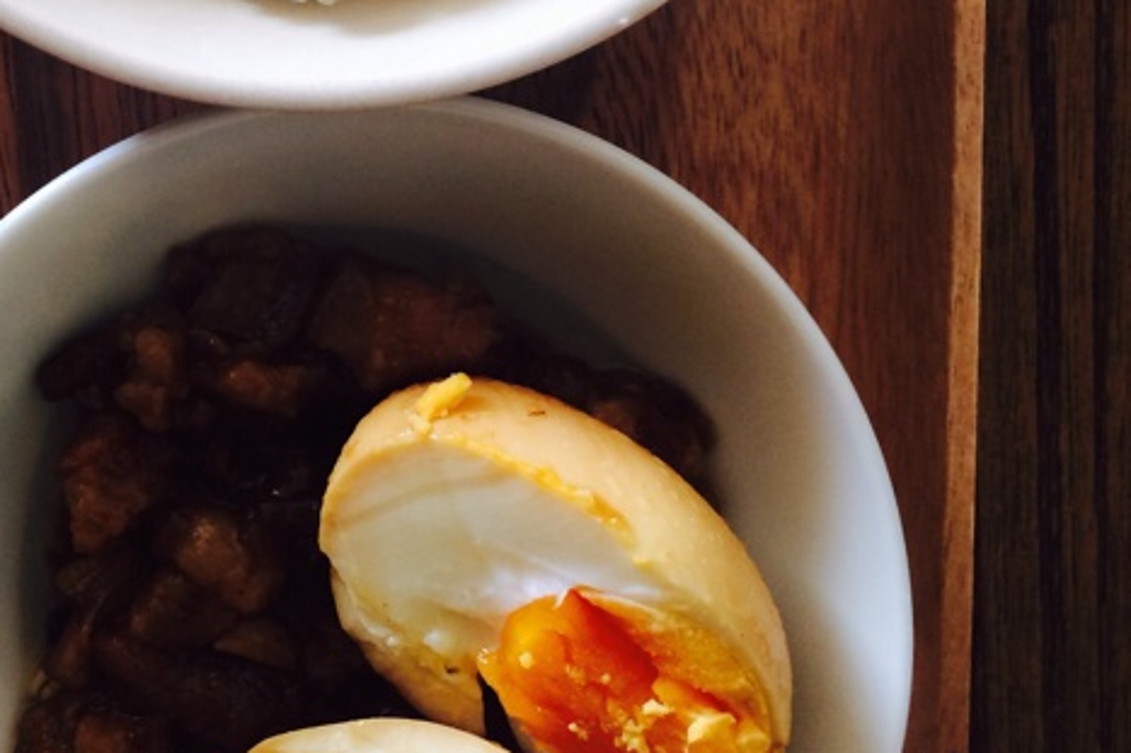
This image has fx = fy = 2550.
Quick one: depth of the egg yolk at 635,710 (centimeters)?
25.4 centimeters
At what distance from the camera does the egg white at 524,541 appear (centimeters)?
25.0 centimeters
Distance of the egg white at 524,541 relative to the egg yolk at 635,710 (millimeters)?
21 millimeters
